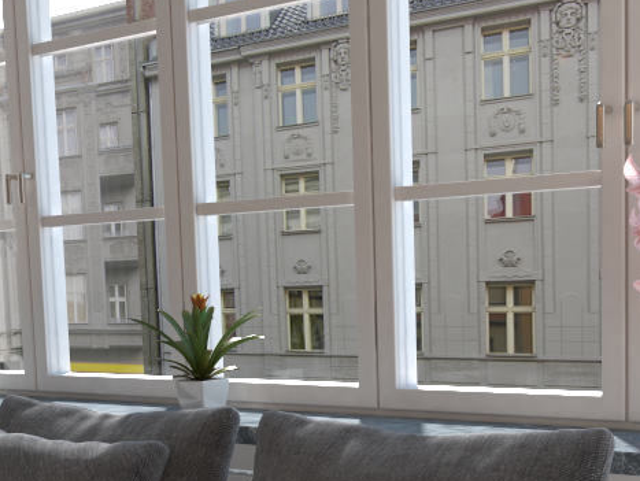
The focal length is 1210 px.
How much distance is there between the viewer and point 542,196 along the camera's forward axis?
6038 cm

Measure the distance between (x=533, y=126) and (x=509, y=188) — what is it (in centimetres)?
5890

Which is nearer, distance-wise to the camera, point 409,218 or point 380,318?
point 380,318

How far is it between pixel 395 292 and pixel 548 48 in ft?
193

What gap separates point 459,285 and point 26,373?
5884 centimetres

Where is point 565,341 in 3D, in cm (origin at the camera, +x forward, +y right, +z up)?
(5927, 1208, -495)

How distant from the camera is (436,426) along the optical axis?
2818 mm

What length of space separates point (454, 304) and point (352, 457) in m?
60.4

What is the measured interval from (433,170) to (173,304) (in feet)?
197

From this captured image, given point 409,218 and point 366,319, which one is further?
point 409,218

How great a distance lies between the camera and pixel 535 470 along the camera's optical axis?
2.12 meters

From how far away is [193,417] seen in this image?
2724 millimetres

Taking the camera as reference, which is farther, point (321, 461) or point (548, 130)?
point (548, 130)

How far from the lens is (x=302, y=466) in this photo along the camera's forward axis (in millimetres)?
2414

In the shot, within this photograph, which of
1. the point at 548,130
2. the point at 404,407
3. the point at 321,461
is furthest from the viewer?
the point at 548,130

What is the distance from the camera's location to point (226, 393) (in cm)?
326

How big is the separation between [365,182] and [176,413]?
0.78 m

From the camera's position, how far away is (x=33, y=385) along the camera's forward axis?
3.97 meters

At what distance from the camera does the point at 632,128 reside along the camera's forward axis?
2620mm

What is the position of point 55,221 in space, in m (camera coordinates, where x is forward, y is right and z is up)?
(3.90, -0.83, 0.05)

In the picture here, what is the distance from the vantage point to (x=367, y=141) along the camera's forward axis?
3.12 meters

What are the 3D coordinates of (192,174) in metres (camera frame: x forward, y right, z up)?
(3.51, -0.36, 0.18)

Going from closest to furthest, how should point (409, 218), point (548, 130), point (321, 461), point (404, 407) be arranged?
point (321, 461)
point (404, 407)
point (409, 218)
point (548, 130)
